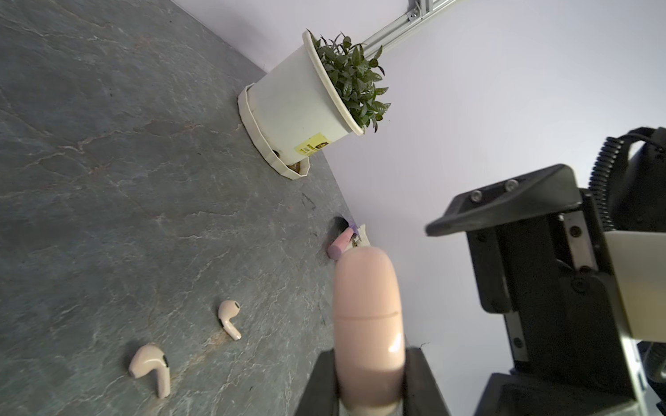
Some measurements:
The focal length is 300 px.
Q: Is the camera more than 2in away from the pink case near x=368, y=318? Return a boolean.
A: True
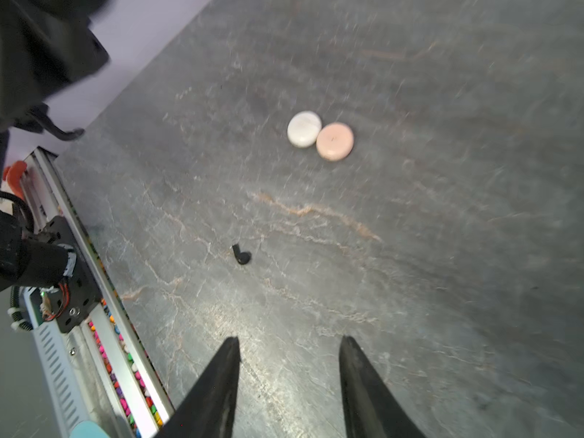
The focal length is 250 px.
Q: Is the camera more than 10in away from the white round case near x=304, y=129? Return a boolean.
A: True
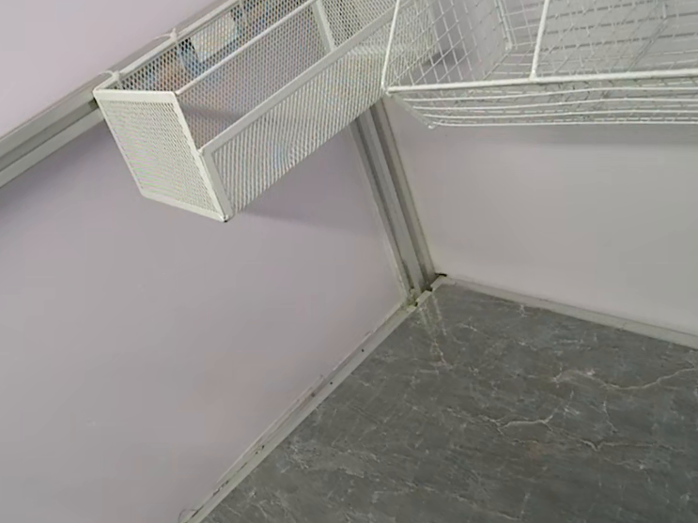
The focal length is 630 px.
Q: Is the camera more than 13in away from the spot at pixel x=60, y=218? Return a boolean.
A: True
